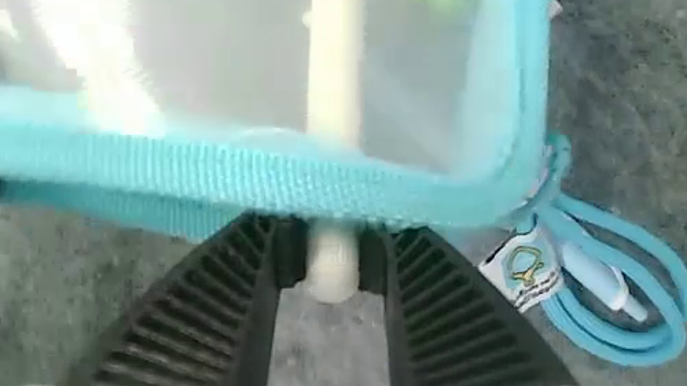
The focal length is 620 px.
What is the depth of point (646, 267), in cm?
21.8
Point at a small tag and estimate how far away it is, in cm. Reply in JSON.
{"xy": [522, 269], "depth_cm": 21.7}
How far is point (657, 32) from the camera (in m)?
0.216
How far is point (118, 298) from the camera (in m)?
0.228
